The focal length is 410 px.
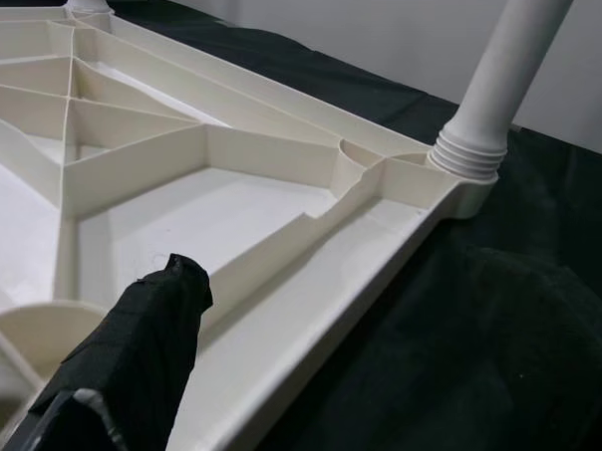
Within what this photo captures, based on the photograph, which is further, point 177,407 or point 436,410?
point 436,410

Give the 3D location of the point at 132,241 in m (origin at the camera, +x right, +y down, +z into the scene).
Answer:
(-0.093, 0.009, 0.226)

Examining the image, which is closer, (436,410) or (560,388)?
(560,388)

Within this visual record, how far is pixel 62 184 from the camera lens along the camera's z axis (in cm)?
22.3

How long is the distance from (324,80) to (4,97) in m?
0.37

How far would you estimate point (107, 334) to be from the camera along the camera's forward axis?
0.07 m

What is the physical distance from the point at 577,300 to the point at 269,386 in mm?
97

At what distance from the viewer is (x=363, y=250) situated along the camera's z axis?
0.25 meters

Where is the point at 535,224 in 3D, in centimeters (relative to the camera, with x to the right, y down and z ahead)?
(17.9, -0.1, 30.6)

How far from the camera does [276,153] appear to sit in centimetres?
29.8

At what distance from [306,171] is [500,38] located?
156 mm

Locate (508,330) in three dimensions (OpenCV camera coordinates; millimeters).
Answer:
(43, 21, 82)

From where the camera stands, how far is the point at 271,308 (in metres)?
0.20

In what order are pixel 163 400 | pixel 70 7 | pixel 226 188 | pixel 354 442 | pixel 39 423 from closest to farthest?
pixel 39 423 → pixel 163 400 → pixel 354 442 → pixel 226 188 → pixel 70 7

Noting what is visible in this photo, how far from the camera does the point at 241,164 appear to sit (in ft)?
0.98

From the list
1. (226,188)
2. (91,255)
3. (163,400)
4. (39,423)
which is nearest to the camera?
(39,423)

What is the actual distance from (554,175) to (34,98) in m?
0.44

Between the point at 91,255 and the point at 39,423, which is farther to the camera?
the point at 91,255

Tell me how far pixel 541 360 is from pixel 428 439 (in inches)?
4.07

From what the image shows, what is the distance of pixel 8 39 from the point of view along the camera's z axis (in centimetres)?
40.9

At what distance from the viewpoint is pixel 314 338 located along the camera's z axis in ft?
0.51

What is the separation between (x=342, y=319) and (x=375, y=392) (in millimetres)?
33

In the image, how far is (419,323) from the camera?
0.674 ft
